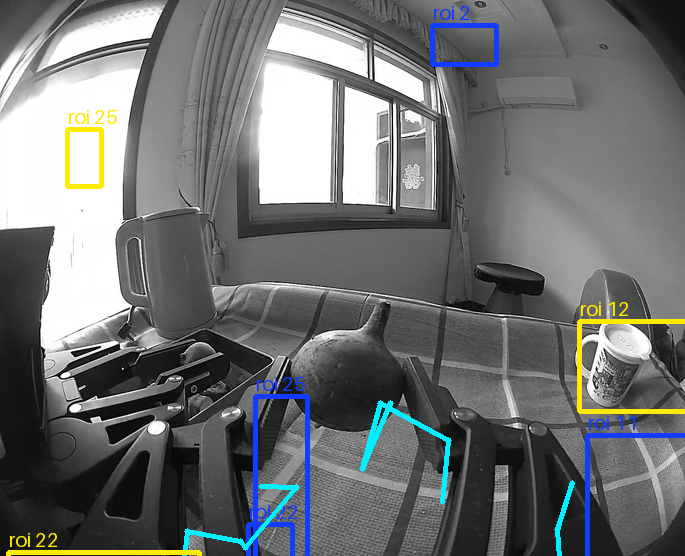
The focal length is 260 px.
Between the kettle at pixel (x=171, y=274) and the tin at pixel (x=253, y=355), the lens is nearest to the tin.
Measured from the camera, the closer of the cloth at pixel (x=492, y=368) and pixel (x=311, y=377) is pixel (x=311, y=377).
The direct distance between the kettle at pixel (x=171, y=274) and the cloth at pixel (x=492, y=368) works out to 53.3 cm.
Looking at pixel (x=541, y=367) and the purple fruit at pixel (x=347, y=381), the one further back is pixel (x=541, y=367).
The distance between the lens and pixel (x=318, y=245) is 141.6 cm.
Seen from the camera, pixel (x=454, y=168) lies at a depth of 196.7 cm.
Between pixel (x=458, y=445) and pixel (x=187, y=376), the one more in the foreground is pixel (x=458, y=445).
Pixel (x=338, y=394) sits 9.1 cm from the camera.
